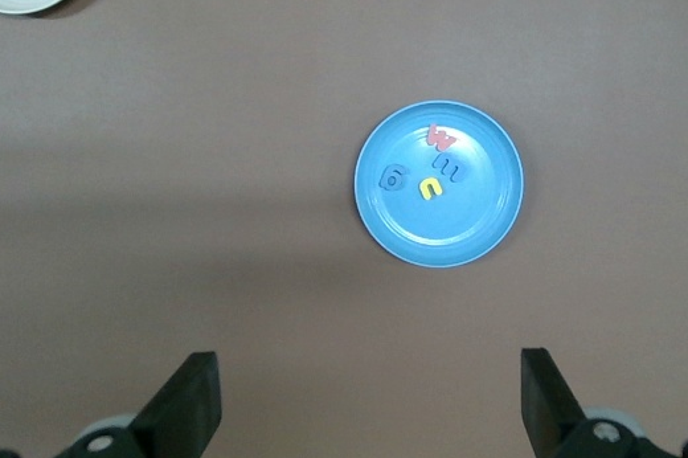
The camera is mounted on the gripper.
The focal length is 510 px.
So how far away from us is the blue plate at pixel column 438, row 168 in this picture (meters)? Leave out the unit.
0.615
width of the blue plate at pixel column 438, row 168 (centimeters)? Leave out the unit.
19.7
